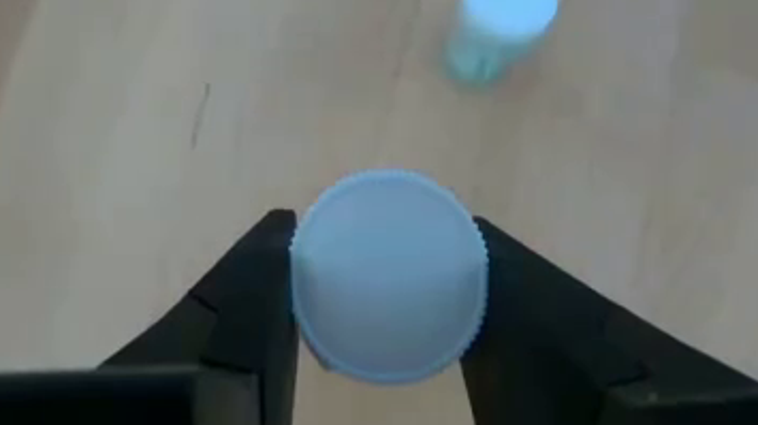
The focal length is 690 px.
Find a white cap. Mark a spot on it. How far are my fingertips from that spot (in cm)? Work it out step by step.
Where the fingertips would meet: at (388, 254), depth ~ 11.0 cm
White cap: at (387, 246), depth ~ 8.8 cm
Ahead = object depth - fingertip depth = 8.8 - 11.0 = -2.2 cm
Right of the fingertips ~ -0.2 cm
Down from the fingertips ~ -0.5 cm
Distance = sqrt(ahead**2 + right**2 + down**2) = sqrt((-2.2)**2 + (-0.2)**2 + (-0.5)**2) = 2.3 cm
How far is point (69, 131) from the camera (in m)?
0.25
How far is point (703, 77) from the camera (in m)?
0.25
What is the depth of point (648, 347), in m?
0.06
